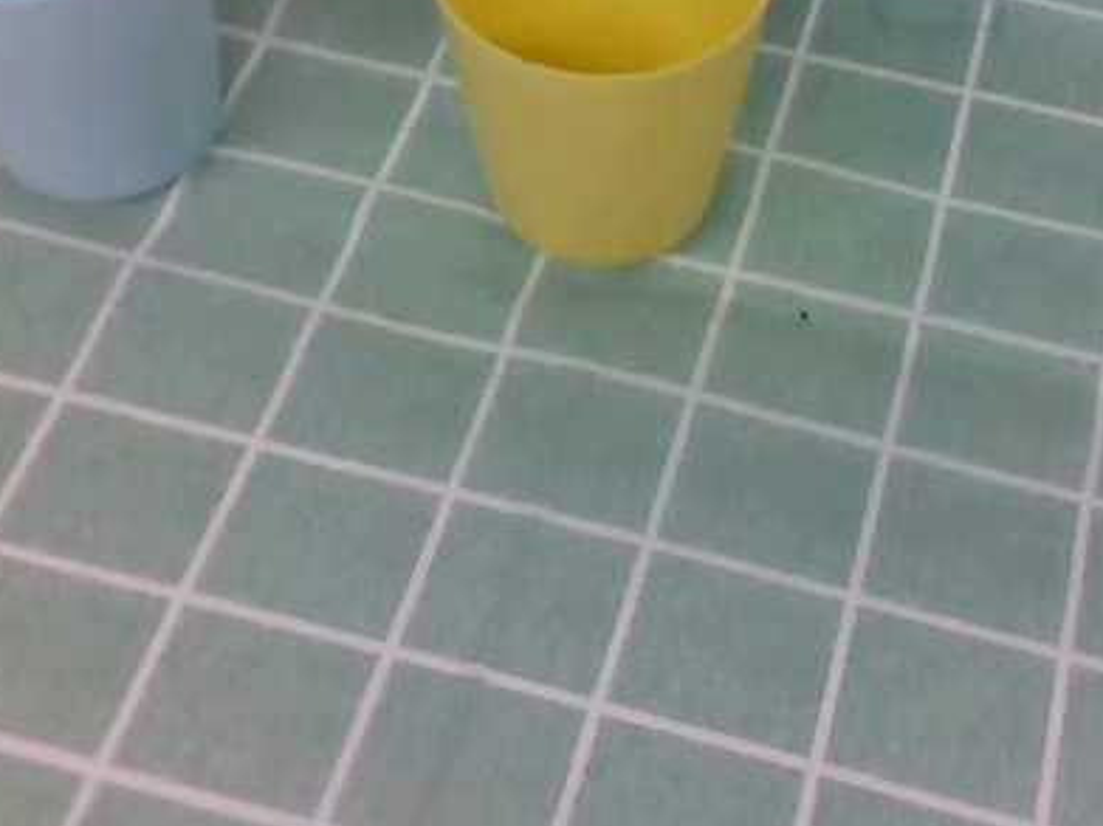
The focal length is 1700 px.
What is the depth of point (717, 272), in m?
0.44
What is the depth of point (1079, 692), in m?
0.38
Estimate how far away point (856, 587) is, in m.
0.39
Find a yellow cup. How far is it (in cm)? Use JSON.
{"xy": [605, 43], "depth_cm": 44.8}
